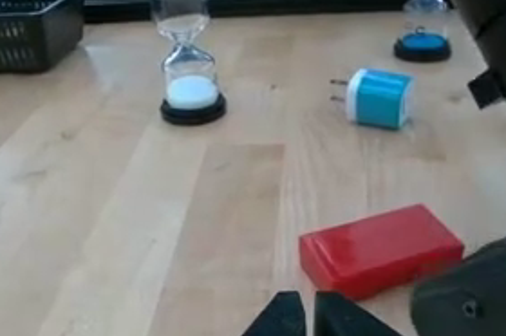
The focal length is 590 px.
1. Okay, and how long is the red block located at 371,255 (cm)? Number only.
6.4
